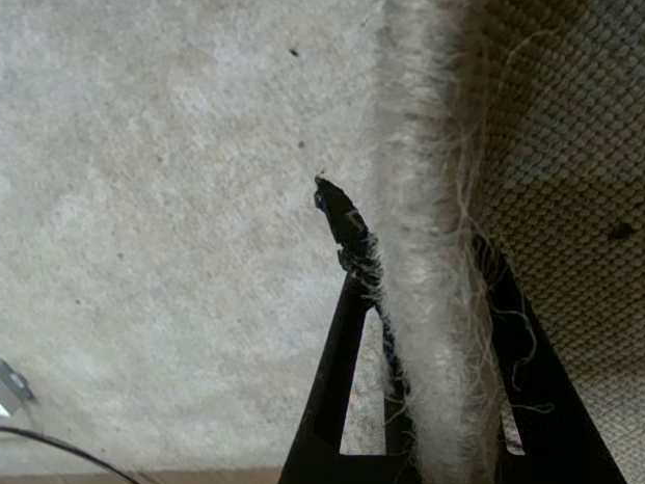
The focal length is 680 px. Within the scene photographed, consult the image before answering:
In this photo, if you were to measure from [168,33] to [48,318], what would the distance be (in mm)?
328

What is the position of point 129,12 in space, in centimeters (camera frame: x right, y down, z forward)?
(-9.2, -11.1, 34.0)

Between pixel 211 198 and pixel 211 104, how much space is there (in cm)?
6.3

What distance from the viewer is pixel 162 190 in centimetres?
41.1

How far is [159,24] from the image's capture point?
1.101 ft

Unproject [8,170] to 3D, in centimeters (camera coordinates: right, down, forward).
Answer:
(-20.9, -4.7, 47.0)

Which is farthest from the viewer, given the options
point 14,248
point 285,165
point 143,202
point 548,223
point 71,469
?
point 71,469

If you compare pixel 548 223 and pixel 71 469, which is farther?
pixel 71 469

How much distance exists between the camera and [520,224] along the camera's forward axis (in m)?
0.139

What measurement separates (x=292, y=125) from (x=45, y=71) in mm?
158

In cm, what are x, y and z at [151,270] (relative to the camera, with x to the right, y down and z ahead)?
(-11.4, 2.0, 46.6)

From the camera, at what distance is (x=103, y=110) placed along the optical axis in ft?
1.285

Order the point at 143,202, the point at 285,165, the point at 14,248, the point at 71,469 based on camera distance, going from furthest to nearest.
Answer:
the point at 71,469 → the point at 14,248 → the point at 143,202 → the point at 285,165

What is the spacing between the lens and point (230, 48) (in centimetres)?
32.5

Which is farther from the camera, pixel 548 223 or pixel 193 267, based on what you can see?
pixel 193 267

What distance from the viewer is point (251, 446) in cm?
56.6

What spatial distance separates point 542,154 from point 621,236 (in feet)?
0.093

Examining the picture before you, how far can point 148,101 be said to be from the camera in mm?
371

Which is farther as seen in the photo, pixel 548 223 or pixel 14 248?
pixel 14 248

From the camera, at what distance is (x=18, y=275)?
1.811 ft

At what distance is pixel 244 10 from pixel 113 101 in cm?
11.2

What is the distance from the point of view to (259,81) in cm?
32.9

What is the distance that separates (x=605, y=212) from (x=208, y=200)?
29.0 centimetres
